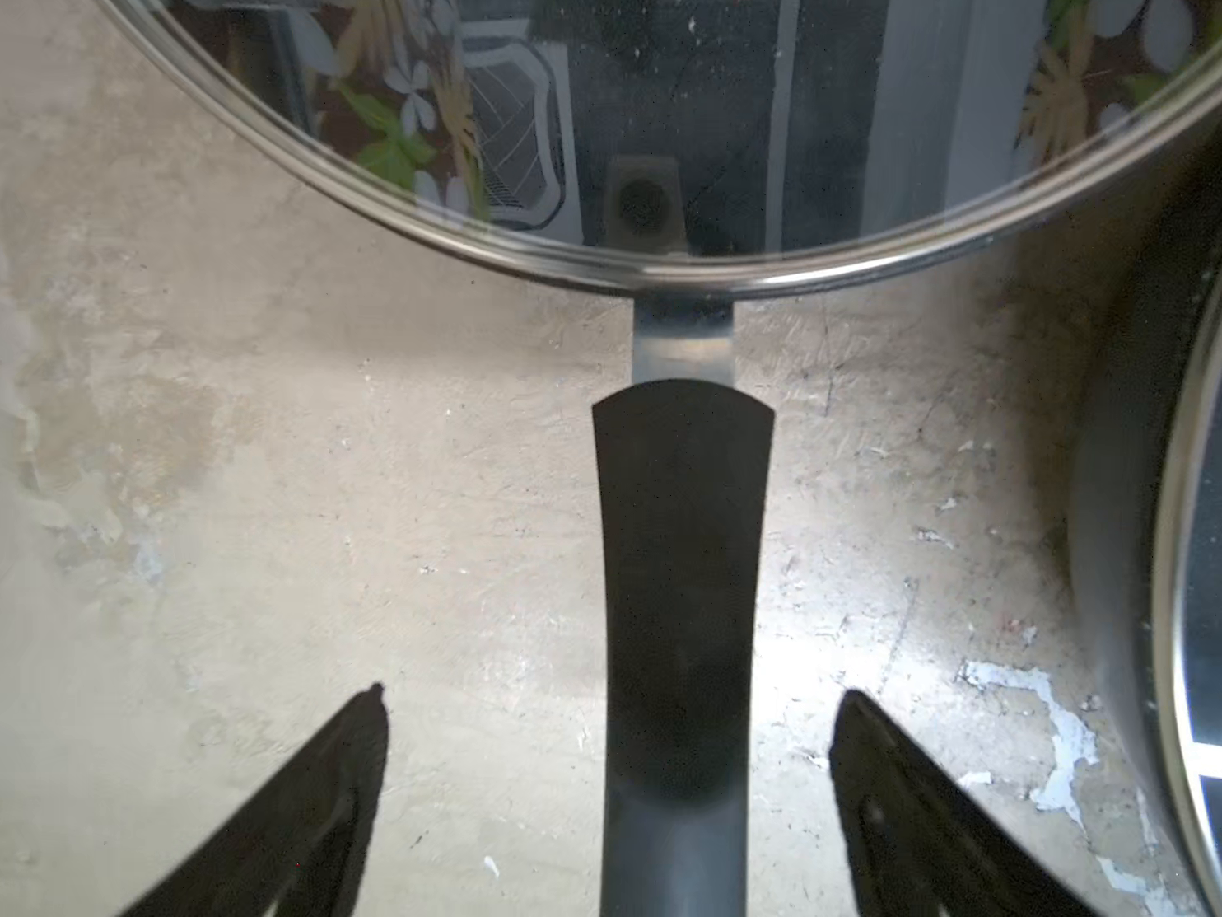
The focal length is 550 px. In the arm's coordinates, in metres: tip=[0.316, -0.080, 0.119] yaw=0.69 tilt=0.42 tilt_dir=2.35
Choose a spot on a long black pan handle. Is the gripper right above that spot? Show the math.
Long black pan handle: pixel (678, 434)
Where the gripper would land: (618, 688)
Offset right in the image ≈ 0.012 m
Offset up in the image ≈ 0.046 m
Image right, in the arm's axes = (cos(yaw), sin(yaw)) = (cos(0.69), sin(0.69)) = (0.771, 0.637)
Image up, in the arm's axes = (-sin(yaw), cos(yaw)) = (-0.637, 0.771)
Move = offset right × image right + offset up × image up = 0.012 × (0.771, 0.637) + 0.046 × (-0.637, 0.771) = (-0.020, 0.043) m
Goal = tip + move = (0.316, -0.080) + (-0.020, 0.043) = (0.296, -0.037) m
Length of the move = √((-0.020)² + 0.043²) = 0.047 m
Lined up (within 0.02 m)? 0.047 ≥ 0.02, so no
